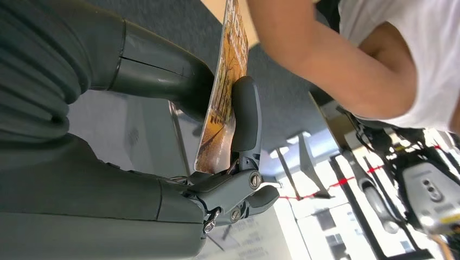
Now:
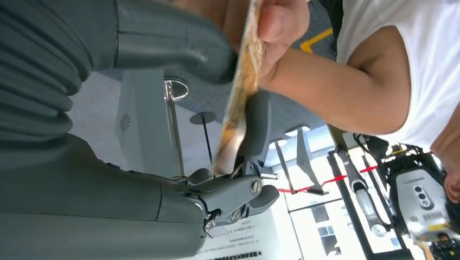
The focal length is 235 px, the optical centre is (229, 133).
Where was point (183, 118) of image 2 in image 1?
[187, 132]
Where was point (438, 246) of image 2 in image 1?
[452, 238]
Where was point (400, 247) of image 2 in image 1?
[412, 248]
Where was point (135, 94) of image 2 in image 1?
[142, 108]
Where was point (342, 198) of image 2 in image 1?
[348, 202]
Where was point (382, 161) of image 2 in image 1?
[387, 158]
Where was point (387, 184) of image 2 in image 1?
[394, 181]
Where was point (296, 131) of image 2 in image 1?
[297, 138]
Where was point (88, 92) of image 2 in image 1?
[92, 111]
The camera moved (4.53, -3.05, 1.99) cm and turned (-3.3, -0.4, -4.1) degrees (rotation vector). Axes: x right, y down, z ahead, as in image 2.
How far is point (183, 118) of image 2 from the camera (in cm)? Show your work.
Match in image 1: (187, 132)
Lens distortion: small
Corrected for the turn = (187, 132) rotated by (3.3, 0.4, 4.1) degrees = (189, 116)
Disparity in x = 189 - 183 = 6 px, too small to triangulate
Estimated depth ~ 225.5 cm
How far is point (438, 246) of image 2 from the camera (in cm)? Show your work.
Match in image 1: (452, 238)
Lens distortion: small
Corrected for the turn = (452, 238) rotated by (3.3, 0.4, 4.1) degrees = (442, 238)
Disparity in y = 238 - 246 = -8 px, too small to triangulate
Estimated depth ~ 125.6 cm
